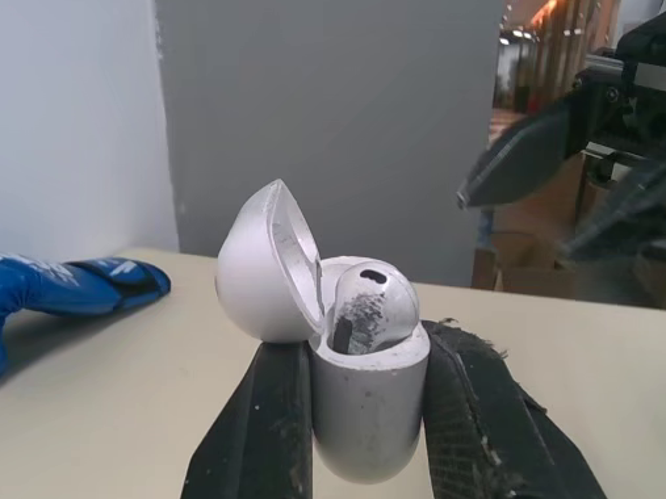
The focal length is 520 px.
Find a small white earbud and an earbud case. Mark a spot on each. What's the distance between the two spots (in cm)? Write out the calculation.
Small white earbud: pixel (377, 303), depth ~ 8.4 cm
Earbud case: pixel (275, 286), depth ~ 7.7 cm
Gap in the image plane ~ 1.6 cm
Depth gap = 8.4 - 7.7 = 0.7 cm
Straight-line distance = sqrt(gap in the image plane**2 + depth gap**2) = sqrt(1.6**2 + 0.7**2) = 1.7 cm
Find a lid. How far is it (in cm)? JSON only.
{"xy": [268, 258], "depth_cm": 7.7}
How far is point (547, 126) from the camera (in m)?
0.18
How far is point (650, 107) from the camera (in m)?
0.17
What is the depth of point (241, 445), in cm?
6.5
